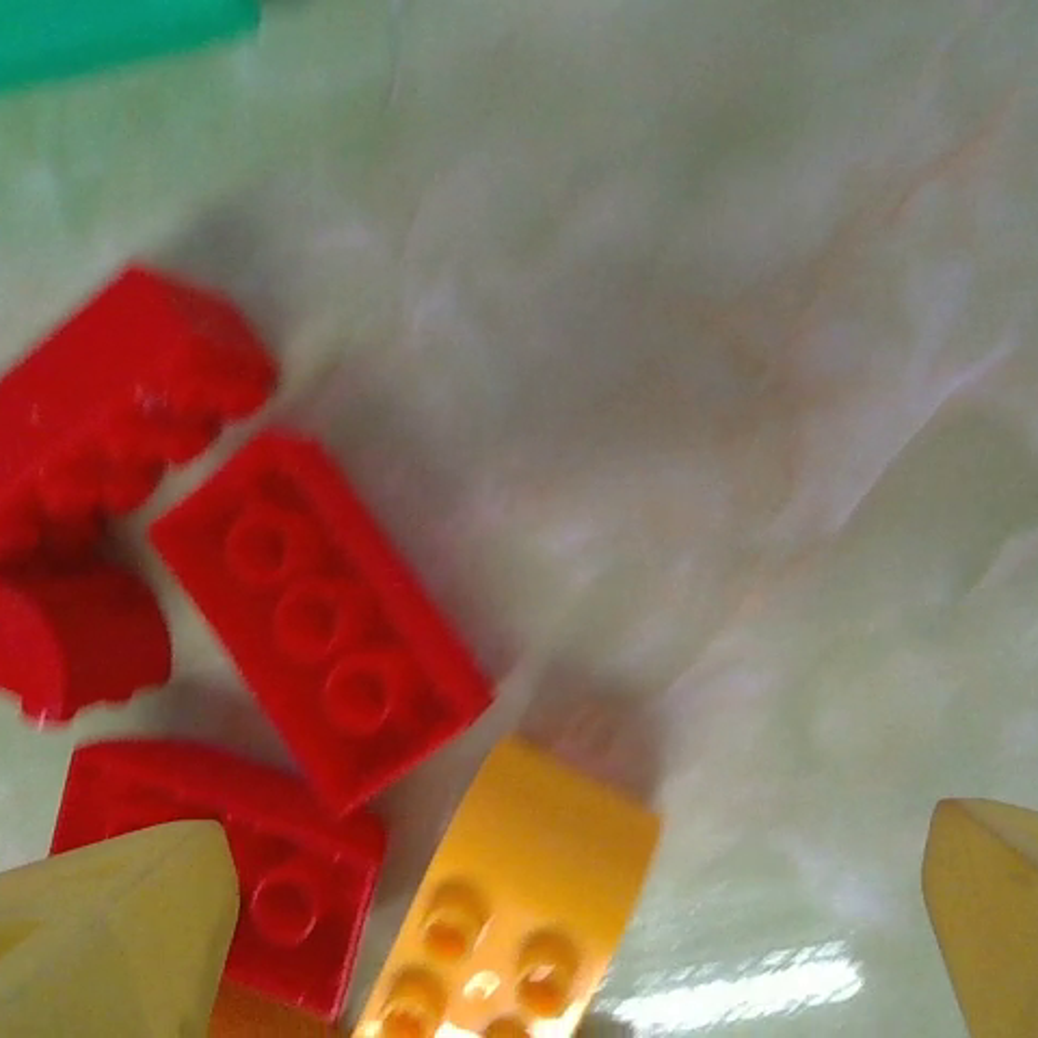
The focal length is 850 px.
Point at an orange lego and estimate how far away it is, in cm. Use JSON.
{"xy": [513, 900], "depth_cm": 12.9}
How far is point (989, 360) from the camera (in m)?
0.151
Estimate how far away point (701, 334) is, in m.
0.159
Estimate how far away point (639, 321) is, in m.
0.161
